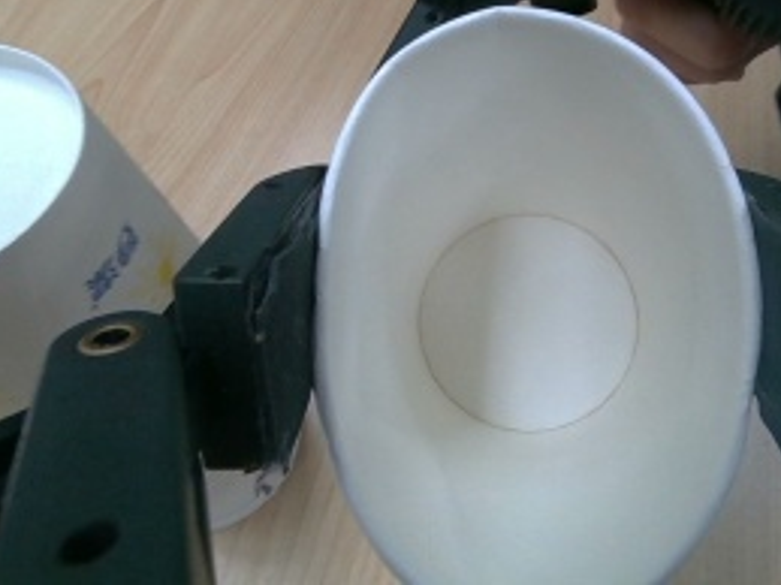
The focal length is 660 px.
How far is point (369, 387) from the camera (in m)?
0.097
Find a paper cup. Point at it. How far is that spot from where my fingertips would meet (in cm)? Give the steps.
Where the fingertips would meet: at (537, 235), depth ≈ 11.2 cm
Paper cup: at (538, 342), depth ≈ 12.1 cm
Forward = object depth - fingertip depth = 12.1 - 11.2 = 0.9 cm
Right of the fingertips ≈ 0.1 cm
Down from the fingertips ≈ 2.0 cm
Straight-line distance = sqrt(forward^2 + right^2 + down^2) = sqrt(0.9^2 + 0.1^2 + 2.0^2) = 2.2 cm
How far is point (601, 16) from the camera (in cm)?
39.9
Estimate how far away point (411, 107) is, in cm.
10.0
